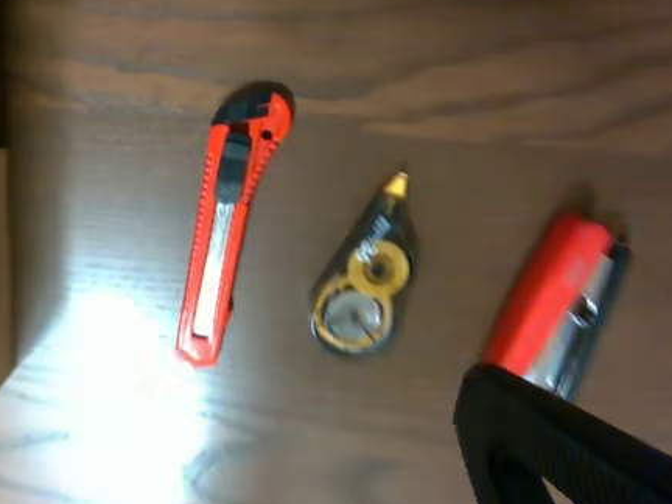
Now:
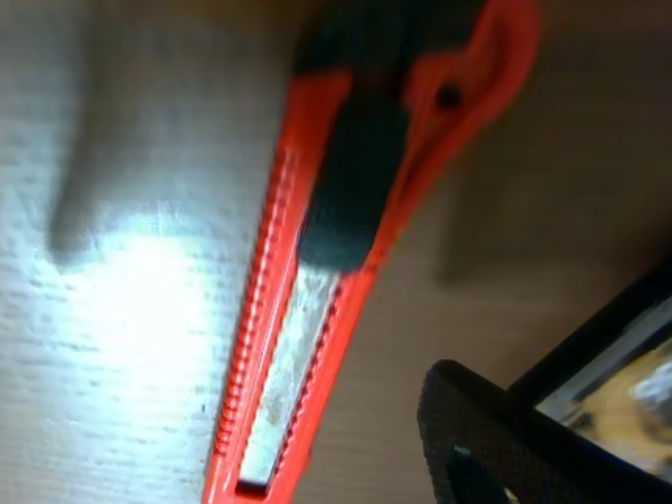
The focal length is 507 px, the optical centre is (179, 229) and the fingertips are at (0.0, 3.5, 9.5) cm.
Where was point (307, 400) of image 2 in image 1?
[224, 276]
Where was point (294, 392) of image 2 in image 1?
[218, 273]
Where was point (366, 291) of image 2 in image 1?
[246, 214]
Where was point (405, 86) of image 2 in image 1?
[248, 130]
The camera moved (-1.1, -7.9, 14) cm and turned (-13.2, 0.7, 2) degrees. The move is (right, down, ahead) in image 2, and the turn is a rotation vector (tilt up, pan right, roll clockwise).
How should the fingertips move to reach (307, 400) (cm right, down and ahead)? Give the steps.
In image 1: (224, 276)
Lens distortion: small
Corrected for the turn = (224, 276) rotated by (13.2, -0.7, -2) degrees = (218, 157)
Shift in y = 157 - 400 = -243 px
Pixels from centre = 157 - 229 = -72 px
Depth = (focal length * move down - pixels from centre * move ahead) / shift = (507 * (-7.9) - (-72) * 14) / (-243) = (-4005.3 - (-1008)) / (-243) = -2997.3 / (-243) = 12.3 cm
Right of the camera = (x - centre x) * depth / focal length = (307 - 179) * 12.3 / 507 = 3.1 cm
Down from the camera = (y - centre y) * depth / focal length = (400 - 229) * 12.3 / 507 = 4.1 cm
From the fingertips = (right, down, depth) - fingertips = (3.1, 4.1, 12.3) - (0.0, 3.5, 9.5) = (3.1, 0.6, 2.8) cm
Between the fingers? no
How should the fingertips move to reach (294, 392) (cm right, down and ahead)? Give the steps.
In image 1: (218, 273)
Lens distortion: small
Corrected for the turn = (218, 273) rotated by (13.2, -0.7, -2) degrees = (211, 154)
Shift in y = 154 - 392 = -238 px
Pixels from centre = 154 - 229 = -75 px
Depth = (focal length * move down - pixels from centre * move ahead) / shift = (507 * (-7.9) - (-75) * 14) / (-238) = (-4005.3 - (-1050)) / (-238) = -2955.3 / (-238) = 12.4 cm
Right of the camera = (x - centre x) * depth / focal length = (294 - 179) * 12.4 / 507 = 2.8 cm
Down from the camera = (y - centre y) * depth / focal length = (392 - 229) * 12.4 / 507 = 4.0 cm
From the fingertips = (right, down, depth) - fingertips = (2.8, 4.0, 12.4) - (0.0, 3.5, 9.5) = (2.8, 0.5, 2.9) cm
Between the fingers? no
